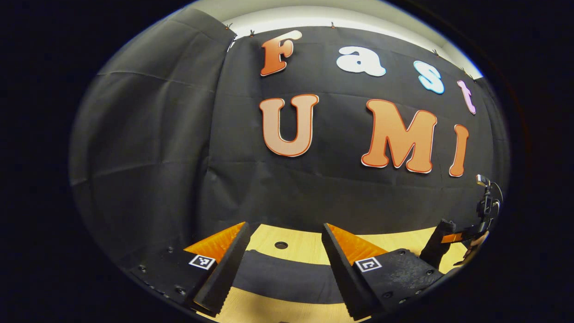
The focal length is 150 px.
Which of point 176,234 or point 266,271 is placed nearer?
point 266,271

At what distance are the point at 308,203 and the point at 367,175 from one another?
319mm

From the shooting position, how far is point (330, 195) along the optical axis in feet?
2.13

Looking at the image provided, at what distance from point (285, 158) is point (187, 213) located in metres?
0.61

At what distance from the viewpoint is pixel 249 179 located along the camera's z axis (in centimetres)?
80.1

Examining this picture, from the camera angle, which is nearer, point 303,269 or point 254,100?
point 303,269

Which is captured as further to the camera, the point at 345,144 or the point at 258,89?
the point at 258,89

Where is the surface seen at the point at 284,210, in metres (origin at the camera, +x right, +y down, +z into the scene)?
(-0.011, 0.301, 0.761)

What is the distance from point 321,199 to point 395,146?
17.41 inches

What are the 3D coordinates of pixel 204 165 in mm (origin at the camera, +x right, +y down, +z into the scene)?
(-459, 23, 738)

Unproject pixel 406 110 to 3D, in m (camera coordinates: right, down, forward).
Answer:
(0.533, -0.262, 0.462)

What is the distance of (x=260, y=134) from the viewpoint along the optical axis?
78.2 centimetres

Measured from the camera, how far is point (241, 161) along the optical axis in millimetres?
785

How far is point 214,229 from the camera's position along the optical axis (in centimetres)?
72.8

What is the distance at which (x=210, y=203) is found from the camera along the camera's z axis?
74.1cm

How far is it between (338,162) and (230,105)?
26.47 inches

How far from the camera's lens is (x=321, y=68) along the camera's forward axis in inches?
24.16

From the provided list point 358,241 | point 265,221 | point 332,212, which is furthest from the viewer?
point 265,221

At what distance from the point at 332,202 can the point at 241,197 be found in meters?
0.50

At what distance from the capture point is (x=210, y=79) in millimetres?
692

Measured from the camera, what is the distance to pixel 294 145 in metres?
0.70

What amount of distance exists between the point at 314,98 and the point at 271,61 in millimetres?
426

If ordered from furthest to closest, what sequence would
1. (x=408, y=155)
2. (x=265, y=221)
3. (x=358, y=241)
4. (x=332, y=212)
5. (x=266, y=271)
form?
1. (x=265, y=221)
2. (x=332, y=212)
3. (x=408, y=155)
4. (x=266, y=271)
5. (x=358, y=241)
